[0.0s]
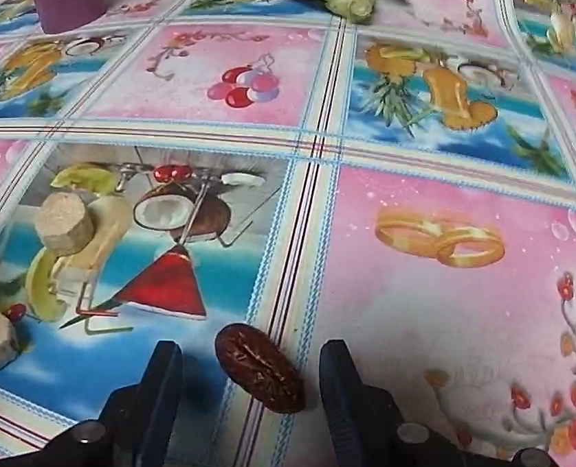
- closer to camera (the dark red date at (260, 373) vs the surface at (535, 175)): dark red date at (260, 373)
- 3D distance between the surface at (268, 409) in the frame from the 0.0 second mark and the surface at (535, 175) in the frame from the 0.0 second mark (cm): 16.8
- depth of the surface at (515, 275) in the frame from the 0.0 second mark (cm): 14.9
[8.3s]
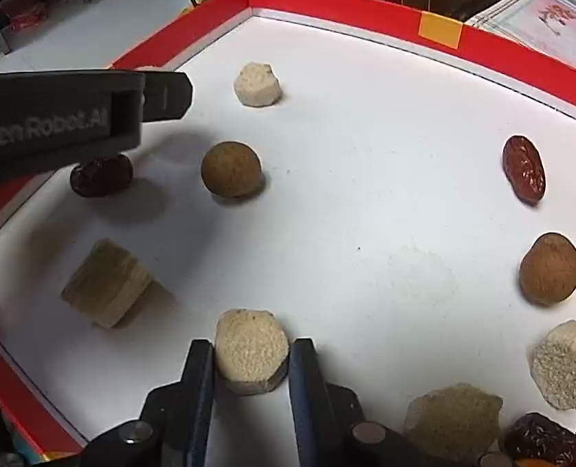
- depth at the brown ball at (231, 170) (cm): 15.6
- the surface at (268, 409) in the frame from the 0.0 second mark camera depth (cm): 11.7
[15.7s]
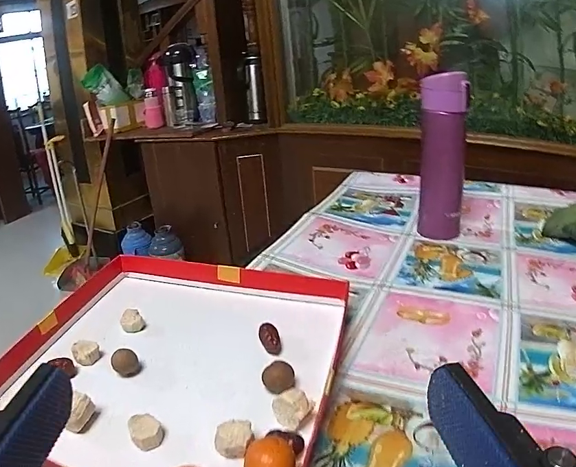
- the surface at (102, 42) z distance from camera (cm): 190.7
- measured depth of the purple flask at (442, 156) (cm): 51.8
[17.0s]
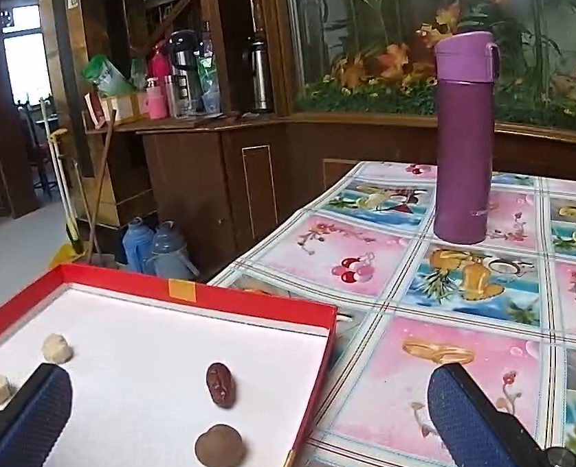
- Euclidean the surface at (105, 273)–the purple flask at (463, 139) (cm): 36.9
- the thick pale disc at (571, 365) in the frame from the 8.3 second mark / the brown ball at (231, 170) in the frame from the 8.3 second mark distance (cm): 13.6
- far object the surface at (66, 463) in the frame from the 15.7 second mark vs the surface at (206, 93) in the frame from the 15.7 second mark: surface at (206, 93) in the frame from the 15.7 second mark
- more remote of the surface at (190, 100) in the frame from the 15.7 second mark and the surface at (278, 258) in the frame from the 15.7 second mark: surface at (190, 100) in the frame from the 15.7 second mark
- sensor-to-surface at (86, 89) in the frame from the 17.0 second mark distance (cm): 181.9
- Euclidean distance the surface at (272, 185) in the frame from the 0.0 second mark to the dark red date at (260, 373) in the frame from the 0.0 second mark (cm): 8.7
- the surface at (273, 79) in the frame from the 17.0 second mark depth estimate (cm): 147.3
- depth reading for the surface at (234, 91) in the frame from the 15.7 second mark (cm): 169.2
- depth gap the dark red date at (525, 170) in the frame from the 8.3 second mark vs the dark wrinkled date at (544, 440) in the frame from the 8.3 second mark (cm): 6.1
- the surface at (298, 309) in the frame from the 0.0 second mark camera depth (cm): 14.0
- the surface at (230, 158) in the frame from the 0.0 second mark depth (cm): 18.8
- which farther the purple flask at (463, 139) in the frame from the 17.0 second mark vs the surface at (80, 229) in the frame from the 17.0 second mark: surface at (80, 229) in the frame from the 17.0 second mark
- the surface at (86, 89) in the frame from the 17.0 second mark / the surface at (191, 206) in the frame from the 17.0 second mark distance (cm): 85.1
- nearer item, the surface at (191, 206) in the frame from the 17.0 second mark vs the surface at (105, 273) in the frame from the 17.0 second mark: surface at (105, 273) in the frame from the 17.0 second mark
